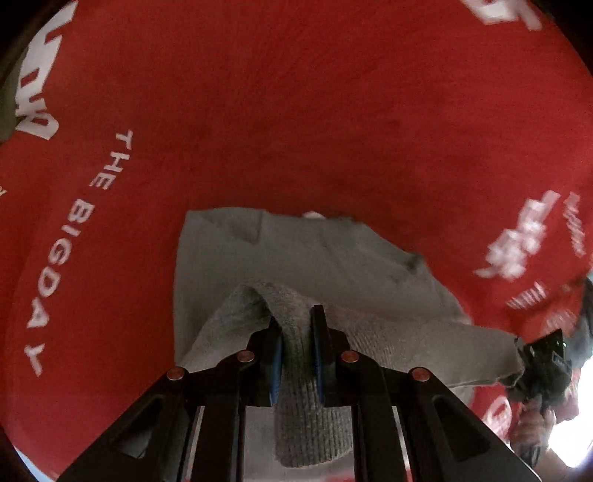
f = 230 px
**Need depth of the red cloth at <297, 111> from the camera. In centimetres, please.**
Roughly 15.3 cm.

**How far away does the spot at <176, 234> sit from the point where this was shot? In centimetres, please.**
The spot at <176, 234> sits about 19.5 cm away.

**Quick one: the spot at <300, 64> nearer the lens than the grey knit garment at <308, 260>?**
Yes.

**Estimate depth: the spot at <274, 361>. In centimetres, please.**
Approximately 7.7 cm.

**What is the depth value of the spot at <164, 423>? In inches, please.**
That's 1.7 in.

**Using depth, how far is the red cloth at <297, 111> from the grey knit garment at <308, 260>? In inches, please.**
They're about 5.4 in apart.

